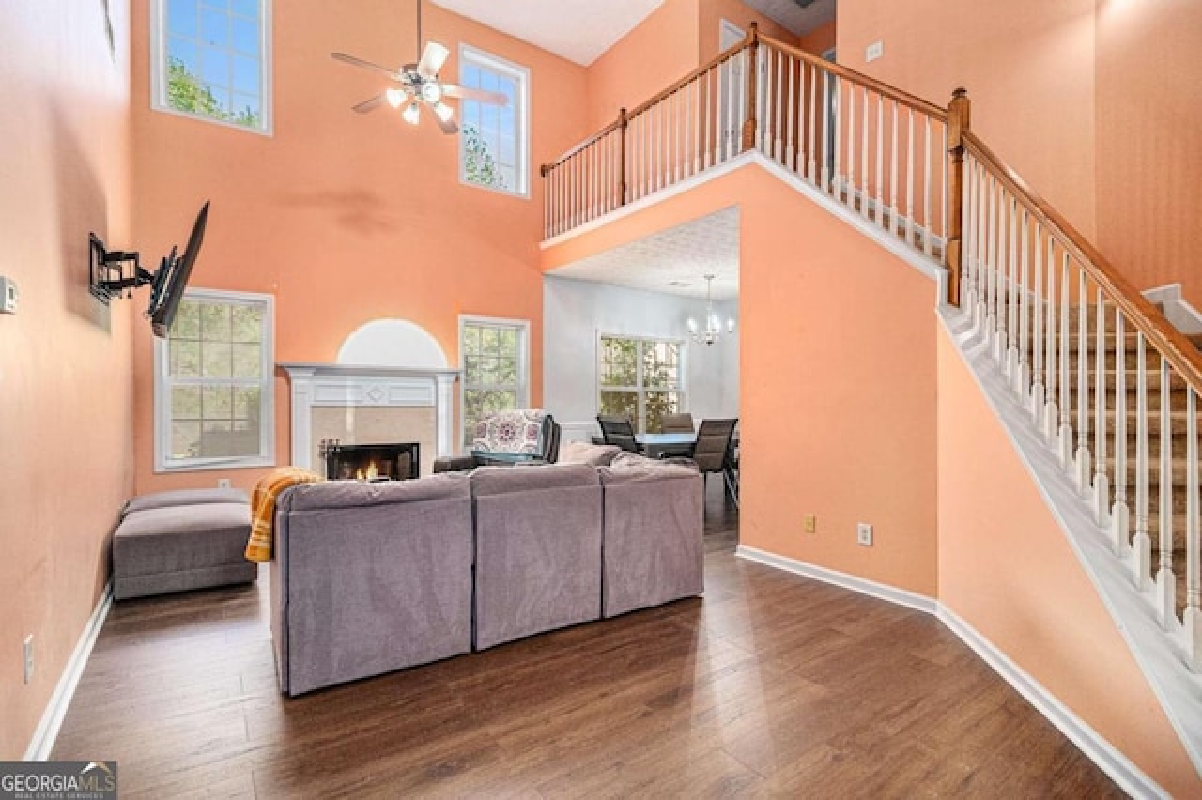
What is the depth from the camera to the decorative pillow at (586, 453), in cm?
368.4
